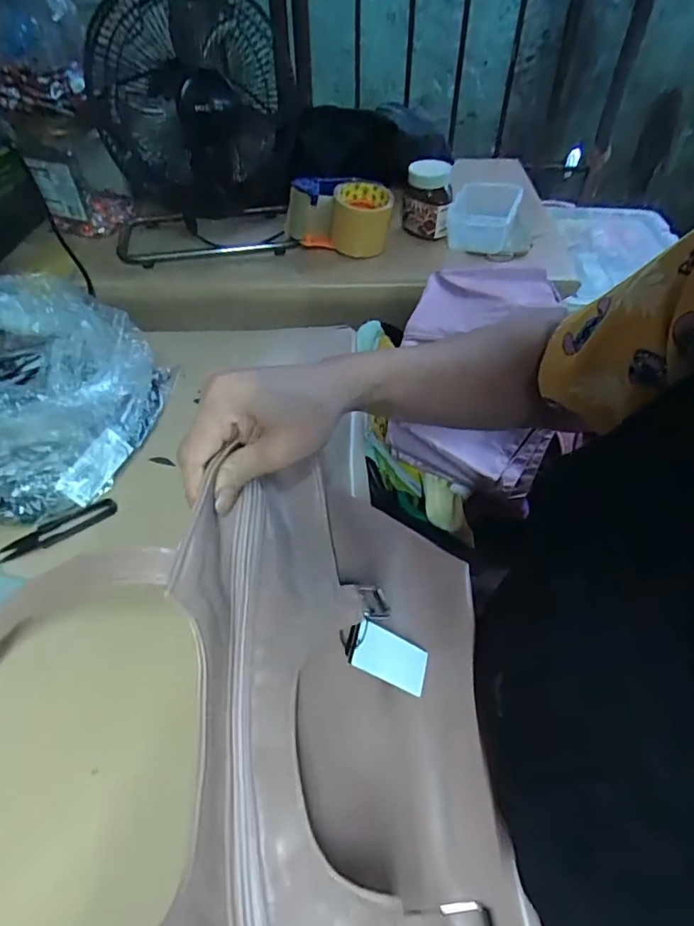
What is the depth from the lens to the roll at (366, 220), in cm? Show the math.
Opposite edges: (361, 181), (361, 259)
Actual size across the line of sight ≈ 12.0 cm
Size in pixels = 259 − 181 = 78 px
Focal length ≈ 530 px
Distance = focal length × actual size ÷ size in pixels = 530 × 12.0 ÷ 78 = 81.5 cm
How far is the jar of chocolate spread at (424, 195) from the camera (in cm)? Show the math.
Opposite edges: (434, 159), (421, 239)
Actual size across the line of sight ≈ 12.7 cm
Size in pixels = √((434 − 421)² + (239 − 159)²) = 81 px
Distance = focal length × actual size ÷ size in pixels = 530 × 12.7 ÷ 81 = 83.1 cm
